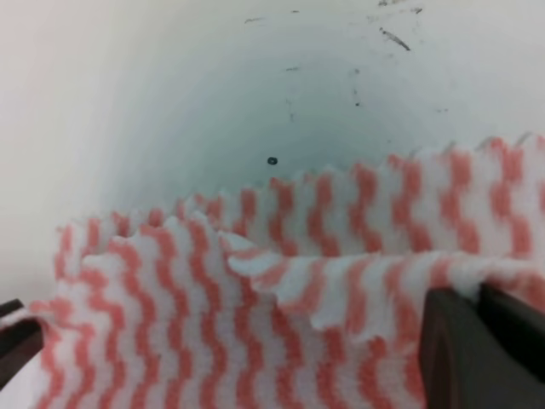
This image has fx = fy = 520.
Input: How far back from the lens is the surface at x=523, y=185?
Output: Its depth is about 14.5 cm.
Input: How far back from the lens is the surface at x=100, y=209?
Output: Its depth is about 21.5 cm.
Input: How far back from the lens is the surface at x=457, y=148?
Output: Its depth is about 16.5 cm.
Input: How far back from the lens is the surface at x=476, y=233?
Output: Its depth is about 14.5 cm.
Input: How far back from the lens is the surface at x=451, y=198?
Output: Its depth is about 14.9 cm.
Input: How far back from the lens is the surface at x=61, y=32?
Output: Its depth is about 23.9 cm.
